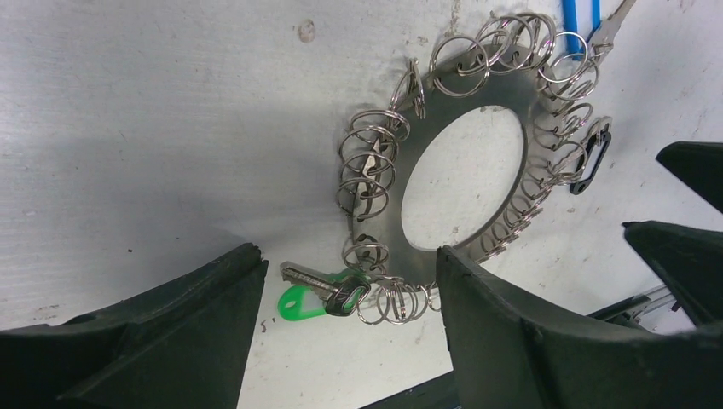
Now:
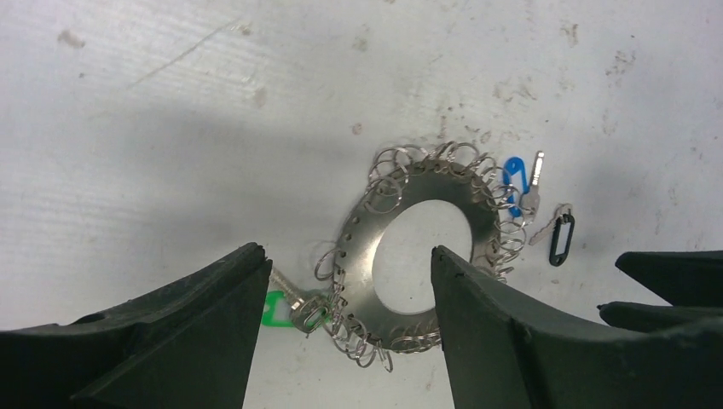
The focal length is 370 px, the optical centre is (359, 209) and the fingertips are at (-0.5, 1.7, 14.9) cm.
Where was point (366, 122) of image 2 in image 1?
[318, 14]
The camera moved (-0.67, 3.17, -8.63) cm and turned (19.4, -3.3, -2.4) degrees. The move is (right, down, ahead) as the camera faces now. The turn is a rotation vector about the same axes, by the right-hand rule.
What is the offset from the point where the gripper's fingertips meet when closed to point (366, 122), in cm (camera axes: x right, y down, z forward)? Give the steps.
Same point in image 1: (318, 14)
Lens distortion: small
Without the rotation = (318, 14) rotated by (-19.4, 3.3, 2.4) degrees = (348, 154)
Disparity in y = 154 - 122 = 32 px
Pixels from centre = 154 - 209 = -55 px
Depth = (focal length * move down - pixels from centre * move ahead) / disparity = (370 * 3.17 - (-55) * (-8.63)) / 32 = (1172.9 - 474.65) / 32 = 698.25 / 32 = 21.8 cm
Right of the camera = (x - centre x) * depth / focal length = (366 - 359) * 21.8 / 370 = 0.4 cm
Down from the camera = (y - centre y) * depth / focal length = (122 - 209) * 21.8 / 370 = -5.1 cm
From the fingertips = (right, down, depth) - fingertips = (0.4, -5.1, 21.8) - (-0.5, 1.7, 14.9) = (0.9, -6.8, 6.9) cm
Between the fingers? no
